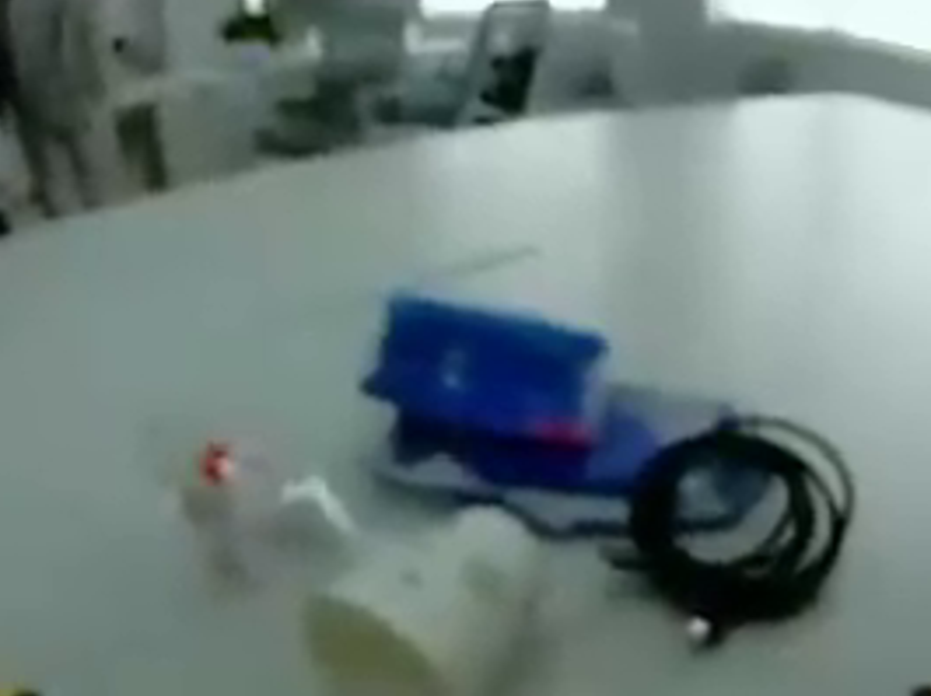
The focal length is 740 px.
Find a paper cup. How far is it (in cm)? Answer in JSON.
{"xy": [418, 631], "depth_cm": 23.5}
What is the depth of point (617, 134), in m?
1.233
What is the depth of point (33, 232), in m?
0.978
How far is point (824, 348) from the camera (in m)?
0.513
